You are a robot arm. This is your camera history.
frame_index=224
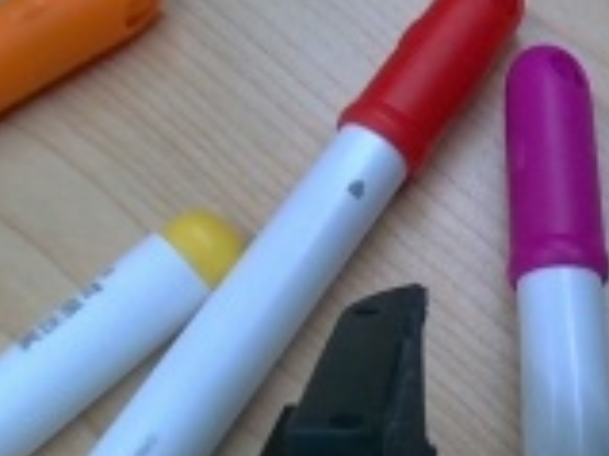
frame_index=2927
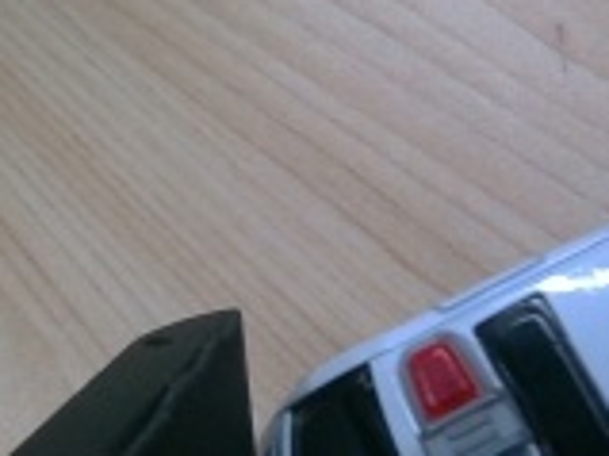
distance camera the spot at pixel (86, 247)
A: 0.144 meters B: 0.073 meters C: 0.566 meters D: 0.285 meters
A
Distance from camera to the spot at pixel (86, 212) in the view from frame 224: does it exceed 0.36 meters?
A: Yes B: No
B
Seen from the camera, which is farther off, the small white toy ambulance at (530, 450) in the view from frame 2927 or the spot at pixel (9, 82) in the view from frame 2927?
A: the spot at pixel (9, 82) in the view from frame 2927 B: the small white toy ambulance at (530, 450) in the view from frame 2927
A
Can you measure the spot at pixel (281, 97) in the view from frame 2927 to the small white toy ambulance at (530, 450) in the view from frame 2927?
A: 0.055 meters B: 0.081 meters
B
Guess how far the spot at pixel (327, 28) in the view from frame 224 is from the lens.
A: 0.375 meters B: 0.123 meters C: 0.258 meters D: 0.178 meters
D
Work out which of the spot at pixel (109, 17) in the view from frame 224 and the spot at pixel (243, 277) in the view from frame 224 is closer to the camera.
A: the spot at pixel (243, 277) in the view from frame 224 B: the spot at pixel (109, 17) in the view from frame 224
A
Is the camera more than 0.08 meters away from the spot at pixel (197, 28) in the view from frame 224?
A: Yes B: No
A
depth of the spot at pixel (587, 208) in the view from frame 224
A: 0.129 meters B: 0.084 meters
A
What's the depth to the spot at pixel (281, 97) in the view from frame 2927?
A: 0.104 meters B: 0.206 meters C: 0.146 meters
C
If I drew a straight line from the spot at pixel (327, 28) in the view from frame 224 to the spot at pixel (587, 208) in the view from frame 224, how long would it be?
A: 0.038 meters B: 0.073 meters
B
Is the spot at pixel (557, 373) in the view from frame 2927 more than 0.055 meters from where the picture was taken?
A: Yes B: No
A
